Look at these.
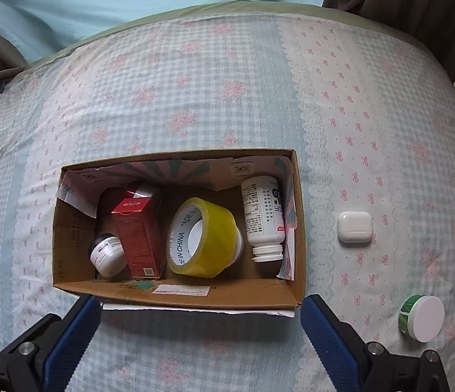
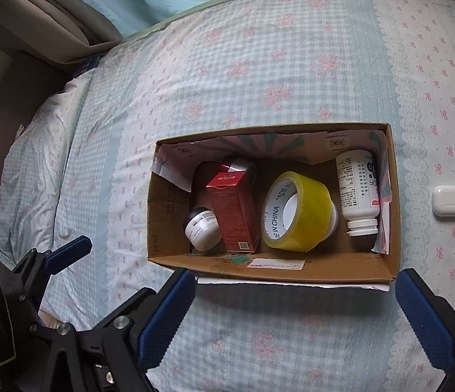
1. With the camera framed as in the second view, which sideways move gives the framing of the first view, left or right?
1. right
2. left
1
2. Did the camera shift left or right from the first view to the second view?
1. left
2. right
1
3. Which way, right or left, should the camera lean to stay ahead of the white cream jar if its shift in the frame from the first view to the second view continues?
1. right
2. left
1
